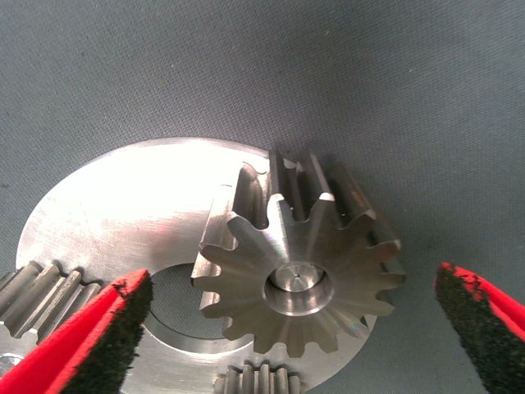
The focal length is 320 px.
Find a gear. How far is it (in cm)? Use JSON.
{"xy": [301, 279], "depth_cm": 8.2}
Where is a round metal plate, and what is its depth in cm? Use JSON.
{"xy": [132, 211], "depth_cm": 10.0}
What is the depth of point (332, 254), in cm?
7.1
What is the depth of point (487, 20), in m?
0.09
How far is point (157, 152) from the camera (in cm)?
9.3
